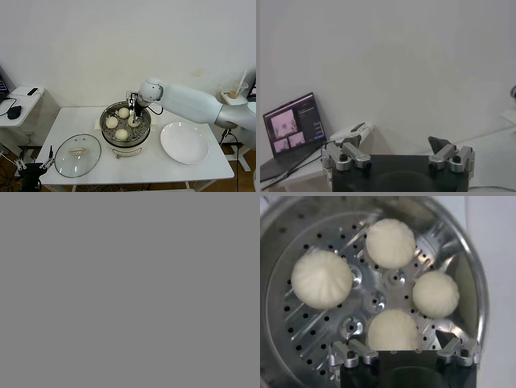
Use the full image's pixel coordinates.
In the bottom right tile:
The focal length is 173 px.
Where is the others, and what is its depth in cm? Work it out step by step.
Location: (322, 279)
Endpoints: (296, 263), (347, 295)
Size in pixels = sqrt((347 - 296)^2 + (295 - 263)^2) = 60 px
True size: about 7.3 cm
Distance = focal length * true size / size in pixels = 173 * 7.3 / 60 = 21.0 cm
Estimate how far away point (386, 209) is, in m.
0.263
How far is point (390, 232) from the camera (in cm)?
23.7
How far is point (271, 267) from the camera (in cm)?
21.7
